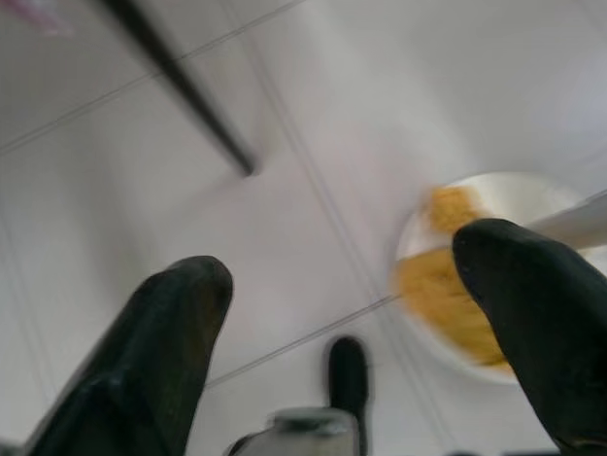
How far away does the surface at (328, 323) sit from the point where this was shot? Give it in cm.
63.4 cm or so.
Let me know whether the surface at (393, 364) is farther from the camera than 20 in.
Yep
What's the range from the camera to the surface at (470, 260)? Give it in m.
Roughly 0.099 m from the viewpoint.
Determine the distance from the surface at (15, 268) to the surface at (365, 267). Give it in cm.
Around 60.8 cm, point to point.
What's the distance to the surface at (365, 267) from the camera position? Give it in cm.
Its depth is about 64.4 cm.
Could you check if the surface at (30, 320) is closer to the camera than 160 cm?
Yep
